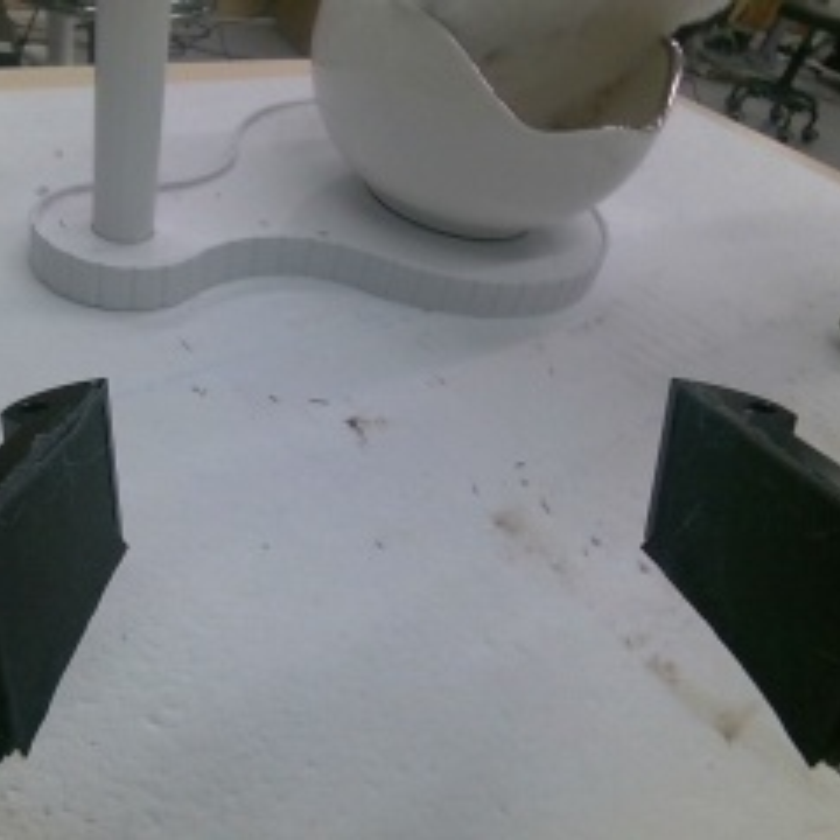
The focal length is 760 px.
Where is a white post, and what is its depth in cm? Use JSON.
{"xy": [131, 180], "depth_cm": 23.8}
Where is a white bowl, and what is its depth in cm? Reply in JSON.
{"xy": [481, 176], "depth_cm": 26.0}
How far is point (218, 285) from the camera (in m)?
0.27
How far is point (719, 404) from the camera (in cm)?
9.5
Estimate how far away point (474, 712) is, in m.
0.16
